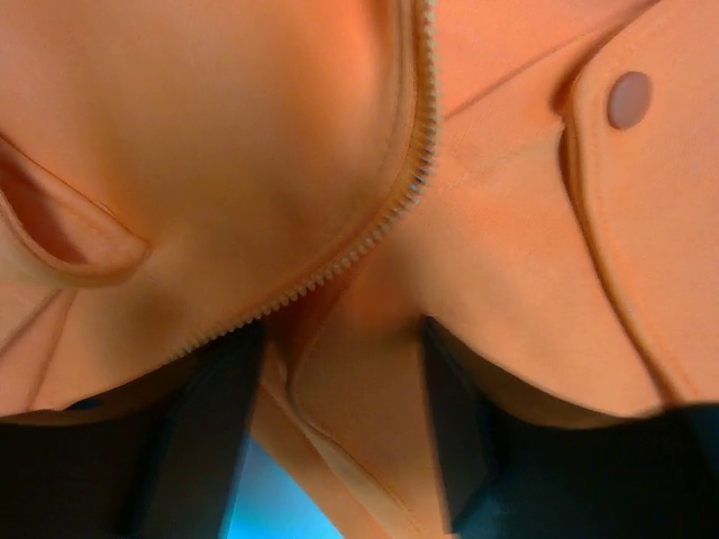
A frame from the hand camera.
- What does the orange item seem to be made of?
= It seems to be made of a smooth, leather-like material.
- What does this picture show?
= It is a close-up of an orange garment, probably a jacket, with the dark, blurry fingers of a gripper at the bottom edge and a patch of bright blue between them.
- I'd like the distance from the camera to the spot at pixel [237, 390]. (in cm)
= 11.5
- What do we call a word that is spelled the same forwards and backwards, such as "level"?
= It is called a palindrome.
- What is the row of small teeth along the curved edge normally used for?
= It is part of a zipper, which is used to fasten two edges together.
- how far away is the pale zipper @ [422, 122] from the camera in this shot
(in cm)
= 13.1
